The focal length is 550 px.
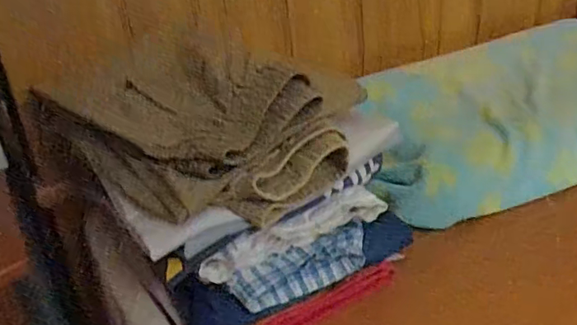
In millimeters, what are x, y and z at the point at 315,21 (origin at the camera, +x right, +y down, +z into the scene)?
(41, -214, 837)

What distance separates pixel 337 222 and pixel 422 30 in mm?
539

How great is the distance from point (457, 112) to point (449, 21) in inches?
12.47

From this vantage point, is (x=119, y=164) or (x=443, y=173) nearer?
(x=119, y=164)

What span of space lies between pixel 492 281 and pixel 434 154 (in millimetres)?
153

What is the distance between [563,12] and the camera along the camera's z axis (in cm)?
106.6

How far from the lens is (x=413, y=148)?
0.628 m

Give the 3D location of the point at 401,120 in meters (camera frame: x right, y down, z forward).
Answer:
(0.142, -0.052, 0.687)

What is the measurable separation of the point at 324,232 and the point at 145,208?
0.558ft

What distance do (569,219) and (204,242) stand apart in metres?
0.450

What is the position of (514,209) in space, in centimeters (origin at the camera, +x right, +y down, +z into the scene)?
(27.7, 5.8, 67.3)

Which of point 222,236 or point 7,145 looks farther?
point 7,145

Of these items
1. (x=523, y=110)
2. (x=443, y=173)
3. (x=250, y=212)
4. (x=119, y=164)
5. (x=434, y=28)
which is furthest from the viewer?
(x=434, y=28)

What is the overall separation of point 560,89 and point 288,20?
0.405 metres

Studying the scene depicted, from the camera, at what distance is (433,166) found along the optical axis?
0.636m

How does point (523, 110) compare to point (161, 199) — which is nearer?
point (161, 199)

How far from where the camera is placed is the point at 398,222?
2.045 ft

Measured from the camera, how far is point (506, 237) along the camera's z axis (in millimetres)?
634

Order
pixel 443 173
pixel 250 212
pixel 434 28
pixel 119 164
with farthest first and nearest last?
1. pixel 434 28
2. pixel 443 173
3. pixel 119 164
4. pixel 250 212

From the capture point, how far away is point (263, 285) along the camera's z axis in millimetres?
505

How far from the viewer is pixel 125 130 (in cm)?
54.9

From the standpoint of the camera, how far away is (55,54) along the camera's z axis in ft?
2.121

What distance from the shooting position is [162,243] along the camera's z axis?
1.535 ft
